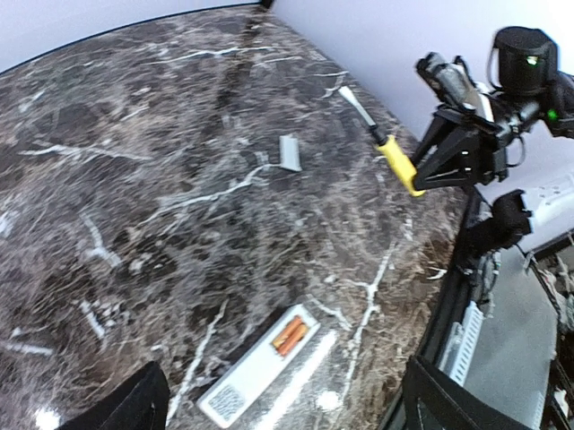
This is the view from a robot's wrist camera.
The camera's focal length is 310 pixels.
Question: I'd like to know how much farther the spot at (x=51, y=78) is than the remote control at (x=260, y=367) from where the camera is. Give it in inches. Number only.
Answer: 2

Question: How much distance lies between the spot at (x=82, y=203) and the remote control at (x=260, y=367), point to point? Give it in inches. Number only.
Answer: 10

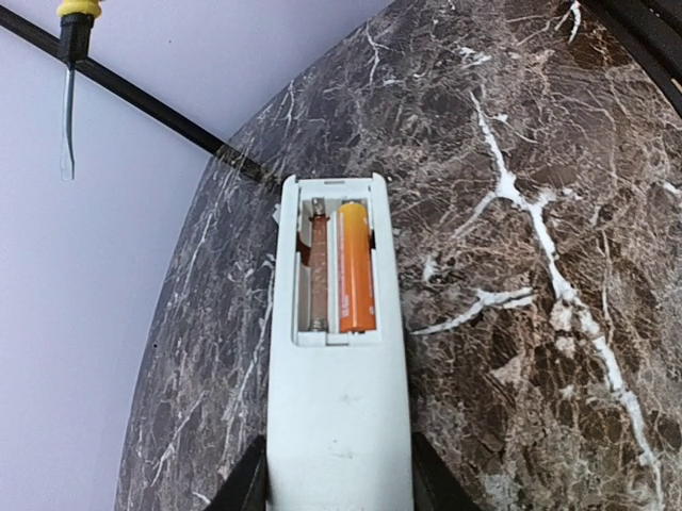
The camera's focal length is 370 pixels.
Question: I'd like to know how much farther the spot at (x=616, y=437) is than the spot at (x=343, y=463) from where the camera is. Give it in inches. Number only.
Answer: 1

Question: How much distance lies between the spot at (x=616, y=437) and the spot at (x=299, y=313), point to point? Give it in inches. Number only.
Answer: 5

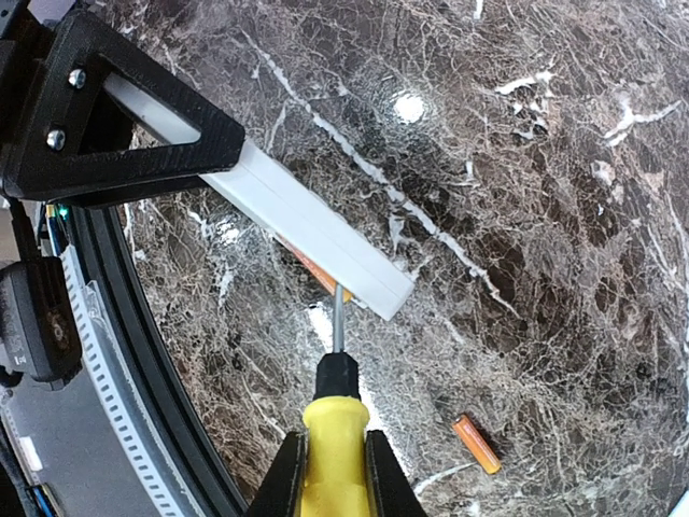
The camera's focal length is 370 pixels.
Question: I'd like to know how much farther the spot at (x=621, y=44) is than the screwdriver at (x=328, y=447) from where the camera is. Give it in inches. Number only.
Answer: 3

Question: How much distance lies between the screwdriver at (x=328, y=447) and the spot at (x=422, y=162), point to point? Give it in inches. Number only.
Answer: 7

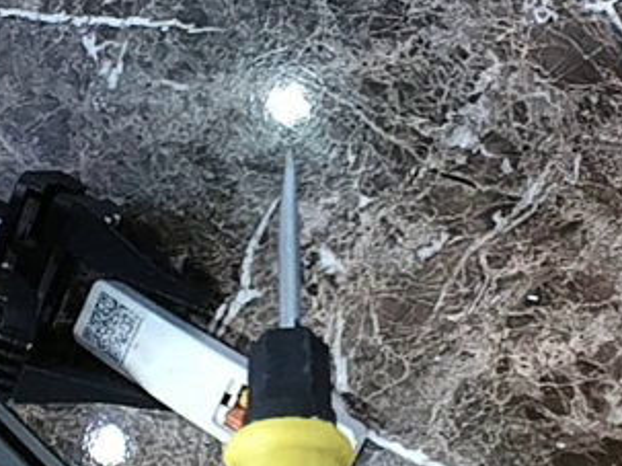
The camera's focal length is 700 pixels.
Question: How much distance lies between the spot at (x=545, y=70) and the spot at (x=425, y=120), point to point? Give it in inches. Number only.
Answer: 2

